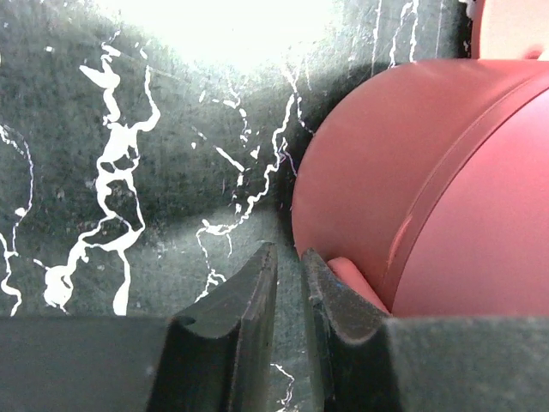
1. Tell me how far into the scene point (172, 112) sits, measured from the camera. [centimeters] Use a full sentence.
Point (172, 112) has a depth from the camera of 16.2 centimeters.
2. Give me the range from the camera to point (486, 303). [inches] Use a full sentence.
The z-distance from the camera to point (486, 303) is 3.7 inches.
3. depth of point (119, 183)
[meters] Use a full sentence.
From where the picture was taken, point (119, 183) is about 0.165 meters away.
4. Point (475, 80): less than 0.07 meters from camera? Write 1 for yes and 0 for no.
0
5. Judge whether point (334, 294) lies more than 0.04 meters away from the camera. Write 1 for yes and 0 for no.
1
